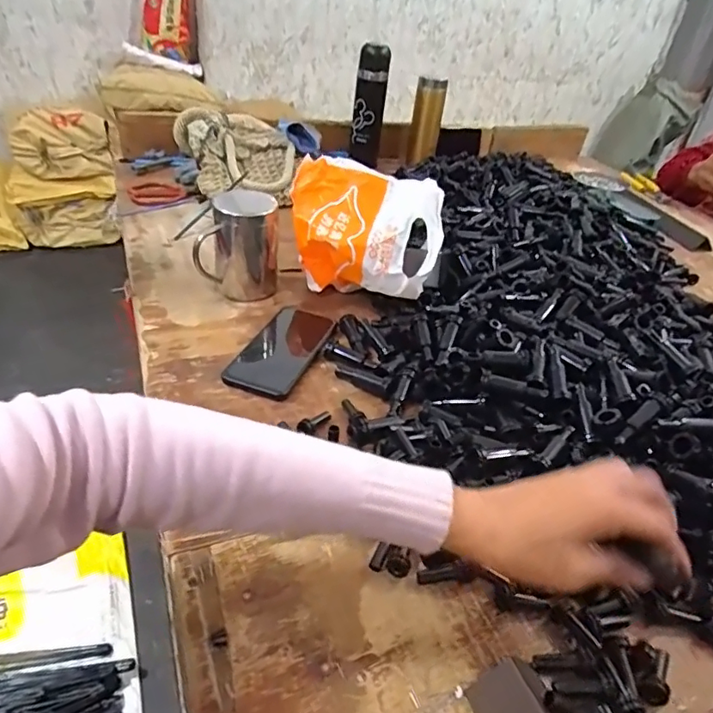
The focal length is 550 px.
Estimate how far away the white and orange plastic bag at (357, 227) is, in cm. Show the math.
Edges: (293, 227), (442, 227)
Real size ≈ 19.3 cm
Apparent size = 442 - 293 = 149 px
Distance from the camera = focal length × real size / apparent size = 550 × 19.3 / 149 = 71.2 cm
